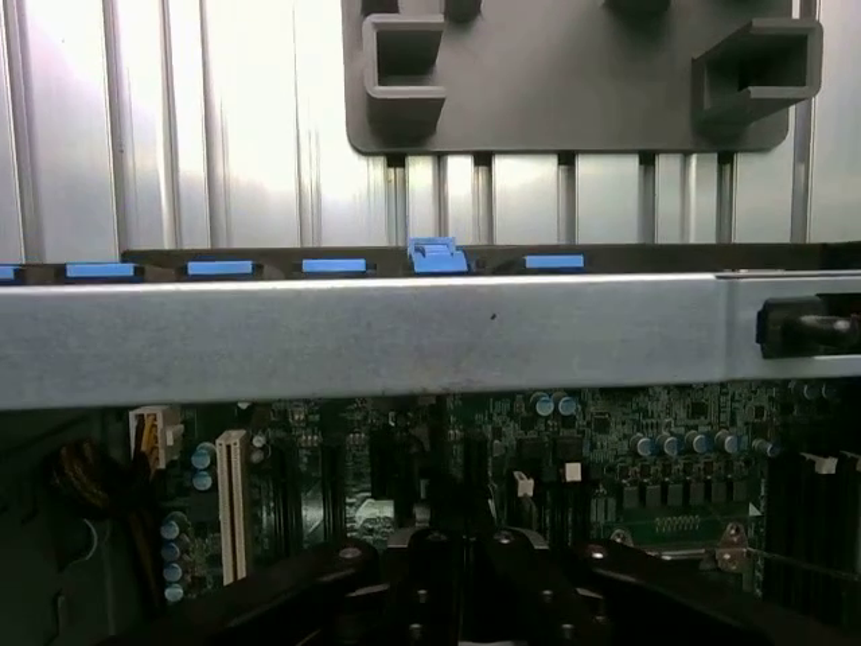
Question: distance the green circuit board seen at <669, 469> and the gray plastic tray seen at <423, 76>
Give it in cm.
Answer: Approximately 21.0 cm

